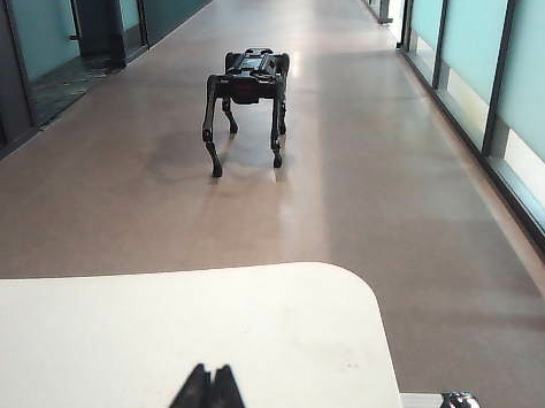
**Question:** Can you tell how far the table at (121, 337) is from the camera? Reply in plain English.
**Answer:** The distance between the lens and the table at (121, 337) is 1.2 feet.

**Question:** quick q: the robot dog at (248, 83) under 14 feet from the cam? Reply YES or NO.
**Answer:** YES

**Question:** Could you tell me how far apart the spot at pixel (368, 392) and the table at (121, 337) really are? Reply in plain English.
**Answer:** The spot at pixel (368, 392) and the table at (121, 337) sit about 0.5 feet from each other.

